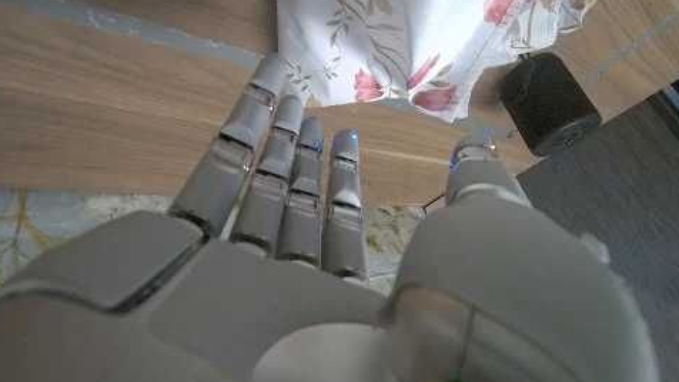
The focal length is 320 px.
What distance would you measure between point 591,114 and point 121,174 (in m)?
0.573

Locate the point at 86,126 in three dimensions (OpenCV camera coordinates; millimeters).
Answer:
(-264, -63, 320)

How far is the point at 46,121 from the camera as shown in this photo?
0.994ft

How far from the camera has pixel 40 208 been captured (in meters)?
0.377

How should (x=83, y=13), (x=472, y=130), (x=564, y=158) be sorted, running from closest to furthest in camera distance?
1. (x=83, y=13)
2. (x=472, y=130)
3. (x=564, y=158)

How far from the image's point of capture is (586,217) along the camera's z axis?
5.149 ft

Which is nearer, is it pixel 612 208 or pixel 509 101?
pixel 509 101

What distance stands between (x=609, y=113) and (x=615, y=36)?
241 mm

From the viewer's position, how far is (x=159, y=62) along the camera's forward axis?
284 mm

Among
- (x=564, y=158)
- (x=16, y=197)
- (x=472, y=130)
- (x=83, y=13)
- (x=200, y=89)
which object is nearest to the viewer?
(x=83, y=13)

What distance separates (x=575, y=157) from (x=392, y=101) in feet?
5.334

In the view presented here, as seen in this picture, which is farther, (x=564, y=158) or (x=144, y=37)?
(x=564, y=158)

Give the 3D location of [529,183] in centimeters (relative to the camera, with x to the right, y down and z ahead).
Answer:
(101.5, -4.0, 173.3)

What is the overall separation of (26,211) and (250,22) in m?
0.351

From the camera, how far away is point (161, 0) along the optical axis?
0.795ft

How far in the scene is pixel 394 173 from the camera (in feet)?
1.931

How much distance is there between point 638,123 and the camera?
148.1cm

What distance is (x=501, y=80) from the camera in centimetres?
44.0

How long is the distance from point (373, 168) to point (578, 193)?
152.6cm

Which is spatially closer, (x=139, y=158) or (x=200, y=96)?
(x=200, y=96)

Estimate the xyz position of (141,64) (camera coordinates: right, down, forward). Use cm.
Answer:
(-18.0, -10.6, 28.1)

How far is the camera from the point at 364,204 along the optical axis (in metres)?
0.675

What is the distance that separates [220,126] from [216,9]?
137 mm
